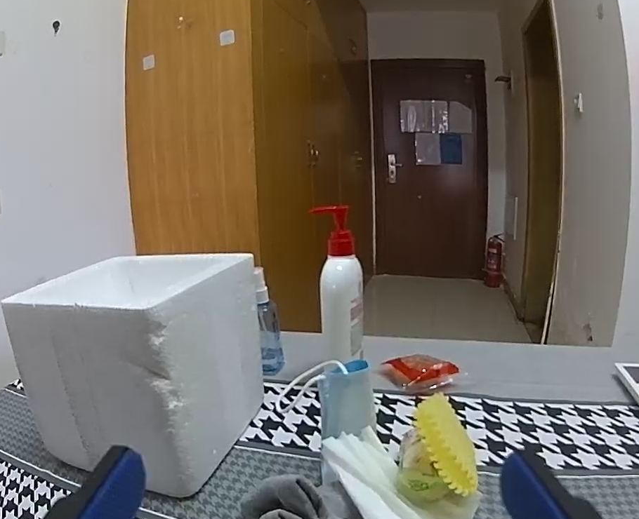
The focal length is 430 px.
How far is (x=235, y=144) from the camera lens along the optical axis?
1517mm

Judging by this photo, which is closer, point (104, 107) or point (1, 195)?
point (1, 195)

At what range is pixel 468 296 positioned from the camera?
3314 mm

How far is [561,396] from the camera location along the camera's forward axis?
0.407 m

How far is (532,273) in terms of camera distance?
8.604 feet

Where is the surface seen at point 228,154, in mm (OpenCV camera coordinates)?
(-330, -392, 1531)

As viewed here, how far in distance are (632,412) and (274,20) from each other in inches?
70.47

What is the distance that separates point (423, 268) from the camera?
3926 millimetres

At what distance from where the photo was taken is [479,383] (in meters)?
0.454

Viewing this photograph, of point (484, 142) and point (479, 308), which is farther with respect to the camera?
point (484, 142)

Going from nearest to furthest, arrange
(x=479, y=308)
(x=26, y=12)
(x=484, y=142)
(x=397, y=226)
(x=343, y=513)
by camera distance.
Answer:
(x=343, y=513), (x=26, y=12), (x=479, y=308), (x=484, y=142), (x=397, y=226)

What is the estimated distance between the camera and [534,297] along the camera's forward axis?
263.9 cm

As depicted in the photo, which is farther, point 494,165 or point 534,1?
point 494,165

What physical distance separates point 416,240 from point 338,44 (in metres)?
1.952

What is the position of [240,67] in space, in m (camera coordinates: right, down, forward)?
(-0.283, -0.710, 1.449)

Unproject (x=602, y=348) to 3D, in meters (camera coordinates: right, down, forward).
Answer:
(0.412, 0.114, 0.517)

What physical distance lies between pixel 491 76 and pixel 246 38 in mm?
2800

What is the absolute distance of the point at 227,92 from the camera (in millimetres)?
1483

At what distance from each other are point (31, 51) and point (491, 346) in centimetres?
157.1

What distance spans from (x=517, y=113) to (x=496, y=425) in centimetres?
307.3

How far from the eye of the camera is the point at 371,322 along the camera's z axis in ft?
9.200

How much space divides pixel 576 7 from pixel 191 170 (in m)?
1.733

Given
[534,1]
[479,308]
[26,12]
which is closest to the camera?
[26,12]
